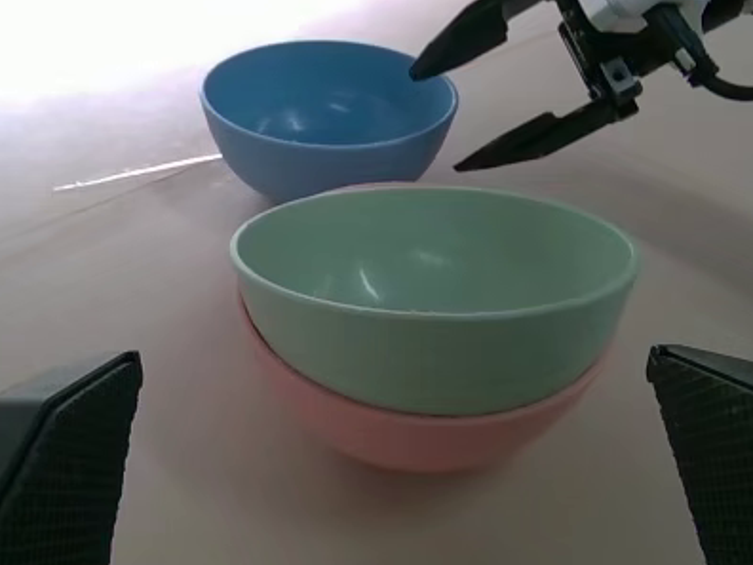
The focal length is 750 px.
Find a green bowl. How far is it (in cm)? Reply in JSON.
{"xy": [501, 322], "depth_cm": 18.6}
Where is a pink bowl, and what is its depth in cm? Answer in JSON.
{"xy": [402, 442], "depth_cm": 21.5}
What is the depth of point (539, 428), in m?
0.22
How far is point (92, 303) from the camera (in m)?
0.33
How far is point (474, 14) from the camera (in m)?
0.32
